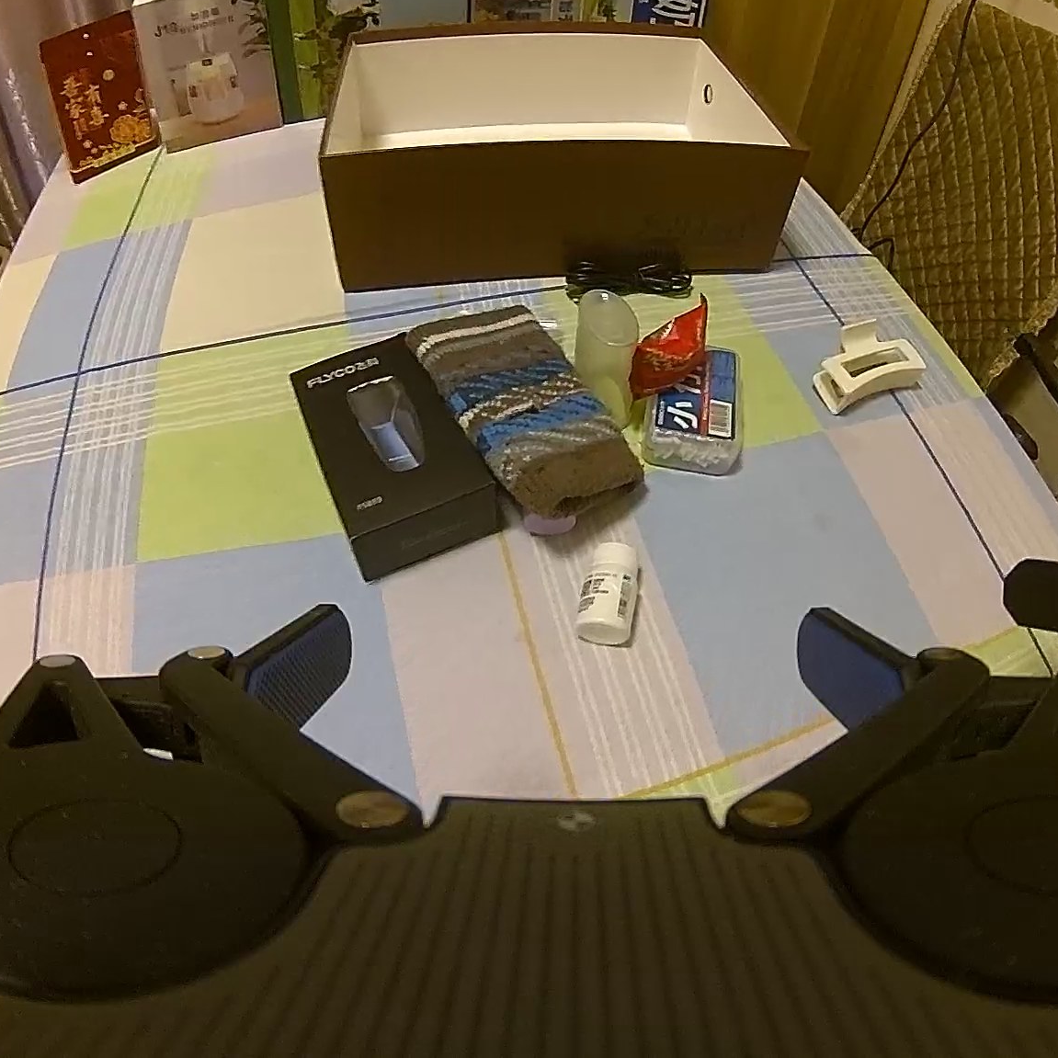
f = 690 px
From the camera's point of view, which is nearer: the white pill bottle or the cardboard box located at <477, 151>? The white pill bottle.
How long is it, the white pill bottle? Round it. 0.05 meters.
The white pill bottle — how wide is it in reality? Round it. 0.03 meters.
what is distance of the white box located at <201, 14> to the camera
Round it. 0.49 meters.
